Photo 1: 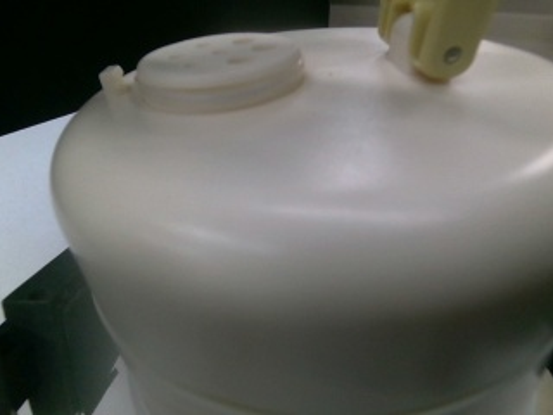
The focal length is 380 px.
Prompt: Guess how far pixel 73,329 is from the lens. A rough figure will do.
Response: 63 millimeters

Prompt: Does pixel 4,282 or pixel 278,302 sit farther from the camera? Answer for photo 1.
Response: pixel 4,282

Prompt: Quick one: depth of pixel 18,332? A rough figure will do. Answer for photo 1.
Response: 64 millimeters

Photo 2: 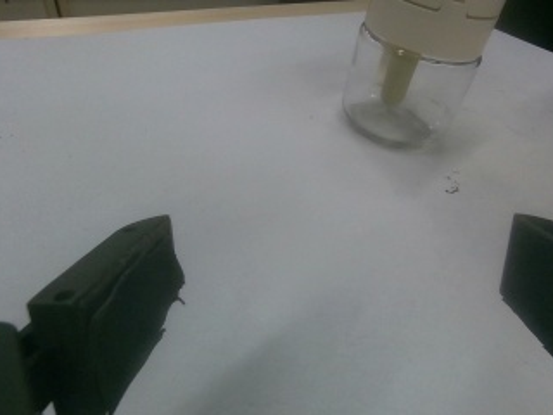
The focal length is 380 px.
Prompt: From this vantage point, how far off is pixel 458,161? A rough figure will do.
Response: 275 millimeters

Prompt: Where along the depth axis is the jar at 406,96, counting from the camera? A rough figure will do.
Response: 243 millimeters

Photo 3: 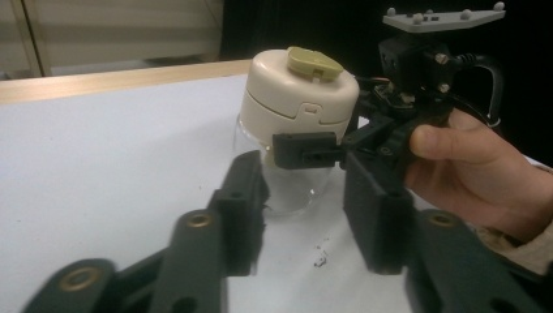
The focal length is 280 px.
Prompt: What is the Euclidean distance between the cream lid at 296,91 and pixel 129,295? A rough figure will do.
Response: 135 millimeters

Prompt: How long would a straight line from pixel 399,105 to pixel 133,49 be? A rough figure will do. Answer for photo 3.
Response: 1553 millimeters

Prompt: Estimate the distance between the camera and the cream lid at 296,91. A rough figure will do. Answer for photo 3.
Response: 170 millimeters

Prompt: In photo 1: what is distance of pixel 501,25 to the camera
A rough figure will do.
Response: 1145 millimeters

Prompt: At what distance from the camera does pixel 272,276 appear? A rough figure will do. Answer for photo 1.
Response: 45 millimeters

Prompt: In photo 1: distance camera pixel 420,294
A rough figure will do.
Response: 44 millimeters

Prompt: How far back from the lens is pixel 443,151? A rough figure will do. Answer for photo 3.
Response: 170 millimeters

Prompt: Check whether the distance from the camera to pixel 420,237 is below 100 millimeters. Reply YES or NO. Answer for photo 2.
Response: NO

